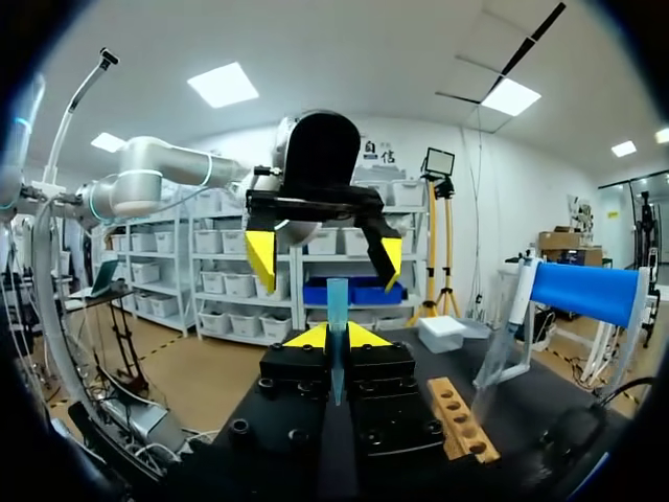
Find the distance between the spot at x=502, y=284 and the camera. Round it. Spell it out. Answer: Two hundred twenty-one centimetres.
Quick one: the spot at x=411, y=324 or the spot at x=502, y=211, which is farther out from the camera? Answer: The spot at x=502, y=211.
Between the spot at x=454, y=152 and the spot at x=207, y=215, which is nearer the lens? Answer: The spot at x=207, y=215.
